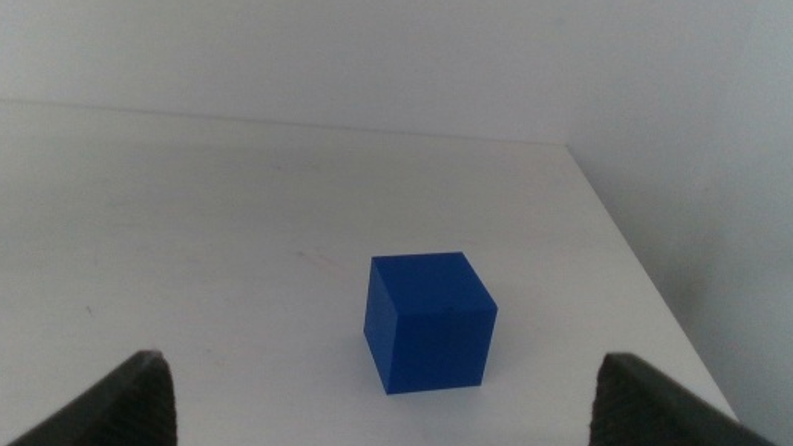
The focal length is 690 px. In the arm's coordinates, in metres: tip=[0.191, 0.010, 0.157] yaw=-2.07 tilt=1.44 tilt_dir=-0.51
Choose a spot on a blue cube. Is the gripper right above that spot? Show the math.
Blue cube: pixel (428, 319)
Where the gripper would land: below the image
Error right in the image: about 0.042 m
Error up in the image: about 0.176 m
Image right, in the arm's axes = (cos(yaw), sin(yaw)) = (cos(-2.07), sin(-2.07)) = (-0.479, -0.878)
Image up, in the arm's axes = (-sin(yaw), cos(yaw)) = (0.878, -0.479)
Move = error right * image right + error up * image up = 0.042 * (-0.479, -0.878) + 0.176 * (0.878, -0.479) = (0.134, -0.121) m
Target = tip + move = (0.191, 0.010) + (0.134, -0.121) = (0.325, -0.111) m
Length of the move = sqrt(0.134^2 + (-0.121)^2) = 0.181 m
Lined up (within 0.02 m)? 0.181 >= 0.02, so no
